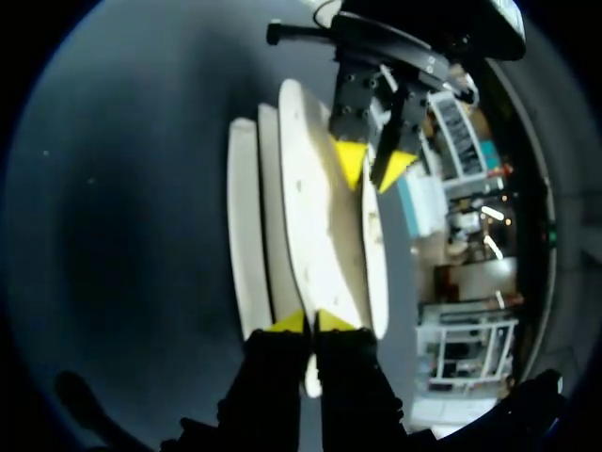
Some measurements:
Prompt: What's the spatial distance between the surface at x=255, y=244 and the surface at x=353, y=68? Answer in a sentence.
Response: The real-world distance between the surface at x=255, y=244 and the surface at x=353, y=68 is approximately 134 mm.

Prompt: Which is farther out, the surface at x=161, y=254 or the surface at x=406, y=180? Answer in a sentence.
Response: Of the surface at x=161, y=254 and the surface at x=406, y=180, the camera is farther from the surface at x=406, y=180.

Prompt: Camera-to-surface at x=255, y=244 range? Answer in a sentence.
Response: Looking through the camera, the surface at x=255, y=244 is about 140 mm away.

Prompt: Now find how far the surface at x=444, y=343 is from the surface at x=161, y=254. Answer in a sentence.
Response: Measured point to point, the surface at x=161, y=254 and the surface at x=444, y=343 are 3787 mm apart.

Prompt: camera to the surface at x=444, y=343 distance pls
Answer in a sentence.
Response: The camera is separated from the surface at x=444, y=343 by 2455 mm.

